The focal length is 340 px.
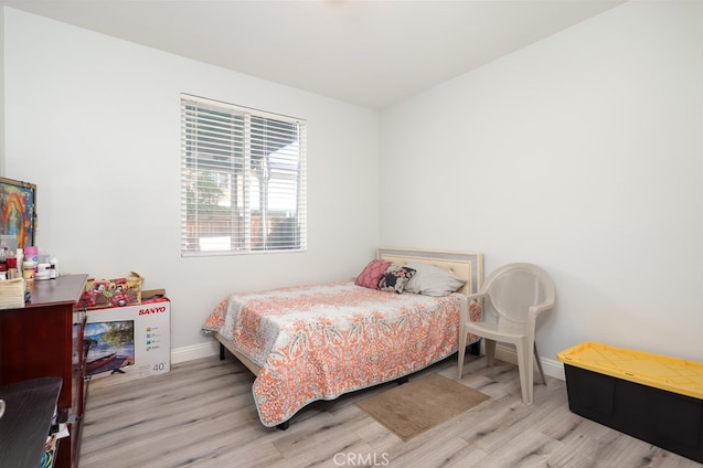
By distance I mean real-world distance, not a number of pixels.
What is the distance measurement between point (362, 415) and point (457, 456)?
0.62 metres

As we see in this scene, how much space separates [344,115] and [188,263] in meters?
2.42

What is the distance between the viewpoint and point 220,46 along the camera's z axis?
2834mm

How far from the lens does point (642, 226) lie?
2.26 metres

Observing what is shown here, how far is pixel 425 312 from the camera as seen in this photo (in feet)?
8.94

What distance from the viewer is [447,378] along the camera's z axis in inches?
106

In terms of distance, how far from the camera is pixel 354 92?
148 inches

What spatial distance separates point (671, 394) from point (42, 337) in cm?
293

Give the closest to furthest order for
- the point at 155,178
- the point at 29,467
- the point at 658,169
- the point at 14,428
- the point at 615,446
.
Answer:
the point at 29,467
the point at 14,428
the point at 615,446
the point at 658,169
the point at 155,178

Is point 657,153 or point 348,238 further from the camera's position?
point 348,238

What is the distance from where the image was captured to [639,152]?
2.27 m

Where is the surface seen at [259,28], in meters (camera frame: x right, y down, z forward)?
(-0.70, -1.57, 2.58)

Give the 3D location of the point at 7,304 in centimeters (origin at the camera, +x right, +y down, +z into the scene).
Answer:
(-120, 24, 118)

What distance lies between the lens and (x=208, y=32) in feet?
8.62

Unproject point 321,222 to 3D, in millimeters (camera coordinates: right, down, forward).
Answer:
(-342, -134, 3886)

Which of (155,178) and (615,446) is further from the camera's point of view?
(155,178)

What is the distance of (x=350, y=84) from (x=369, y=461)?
3.30 m

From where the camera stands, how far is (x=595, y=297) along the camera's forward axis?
2485 millimetres

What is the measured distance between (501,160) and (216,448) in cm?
304

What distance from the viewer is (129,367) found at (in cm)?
260

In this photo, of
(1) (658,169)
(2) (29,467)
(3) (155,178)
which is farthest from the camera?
(3) (155,178)

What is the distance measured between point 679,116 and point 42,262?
4179 millimetres

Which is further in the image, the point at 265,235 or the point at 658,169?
the point at 265,235
